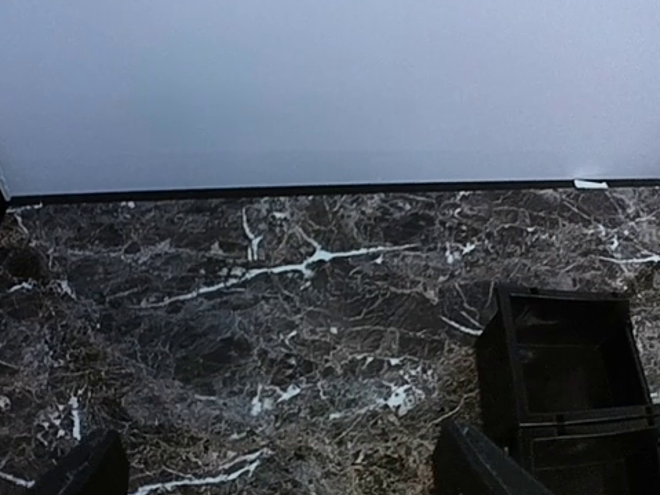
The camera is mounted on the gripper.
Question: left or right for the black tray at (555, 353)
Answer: Right

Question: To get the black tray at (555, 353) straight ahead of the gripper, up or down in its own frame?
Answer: Down

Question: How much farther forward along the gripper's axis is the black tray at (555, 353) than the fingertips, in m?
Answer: 0.230 metres

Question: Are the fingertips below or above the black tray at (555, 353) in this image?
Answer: Below

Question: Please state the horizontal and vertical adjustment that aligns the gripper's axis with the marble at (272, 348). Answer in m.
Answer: Left: 0.003 metres, down: 0.184 metres

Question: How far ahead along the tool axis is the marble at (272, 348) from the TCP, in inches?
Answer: 9.7 inches

